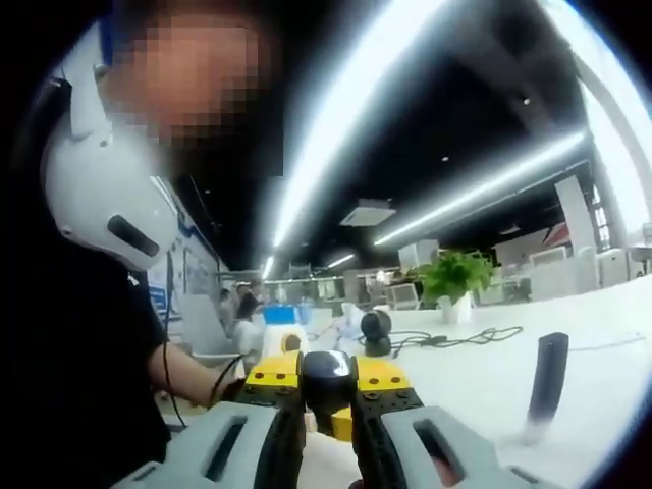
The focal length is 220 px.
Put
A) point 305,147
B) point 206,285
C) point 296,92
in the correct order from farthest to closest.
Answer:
point 206,285, point 305,147, point 296,92

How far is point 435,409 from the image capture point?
0.164 feet

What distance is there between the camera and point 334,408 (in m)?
0.085

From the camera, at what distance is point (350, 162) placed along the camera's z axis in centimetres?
280.4

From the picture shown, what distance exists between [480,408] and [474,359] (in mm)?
221

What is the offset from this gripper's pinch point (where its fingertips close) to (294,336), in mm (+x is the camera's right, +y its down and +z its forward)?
(-56, 37, 92)

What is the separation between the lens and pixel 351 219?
4345 mm

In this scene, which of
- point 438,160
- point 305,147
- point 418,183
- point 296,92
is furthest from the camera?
point 418,183

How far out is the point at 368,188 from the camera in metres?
3.484

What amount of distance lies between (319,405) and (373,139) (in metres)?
2.751

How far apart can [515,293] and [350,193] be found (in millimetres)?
3430

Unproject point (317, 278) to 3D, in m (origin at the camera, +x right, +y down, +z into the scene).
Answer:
(-0.479, 0.666, 5.422)

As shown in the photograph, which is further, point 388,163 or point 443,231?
point 443,231

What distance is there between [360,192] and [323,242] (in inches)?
92.22

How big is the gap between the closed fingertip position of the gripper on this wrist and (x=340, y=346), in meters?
0.526

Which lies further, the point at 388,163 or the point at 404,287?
the point at 404,287

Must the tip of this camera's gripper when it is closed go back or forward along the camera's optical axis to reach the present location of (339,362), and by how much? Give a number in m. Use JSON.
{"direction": "back", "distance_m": 0.034}

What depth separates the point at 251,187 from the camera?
306.3 cm

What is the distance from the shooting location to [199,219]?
3.429 metres

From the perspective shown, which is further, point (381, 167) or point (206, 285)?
point (206, 285)

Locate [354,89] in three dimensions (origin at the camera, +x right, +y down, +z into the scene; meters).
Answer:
(0.154, -1.425, 1.489)

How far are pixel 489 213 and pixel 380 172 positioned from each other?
10.390ft

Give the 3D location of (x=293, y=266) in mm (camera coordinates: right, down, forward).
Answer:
(-1121, 375, 5640)

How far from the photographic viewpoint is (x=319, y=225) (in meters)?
4.683

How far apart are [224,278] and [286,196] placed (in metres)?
3.042

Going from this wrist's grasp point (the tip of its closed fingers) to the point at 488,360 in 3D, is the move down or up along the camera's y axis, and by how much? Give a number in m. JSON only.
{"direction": "down", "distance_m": 0.180}

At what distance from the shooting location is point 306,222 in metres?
4.508
